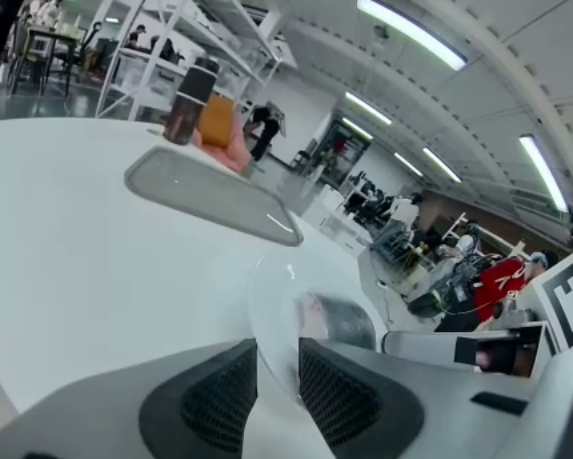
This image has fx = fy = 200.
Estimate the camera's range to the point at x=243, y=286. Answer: 0.25 meters
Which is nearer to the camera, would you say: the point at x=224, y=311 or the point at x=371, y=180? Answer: the point at x=224, y=311
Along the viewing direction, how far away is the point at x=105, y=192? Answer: 0.22 meters
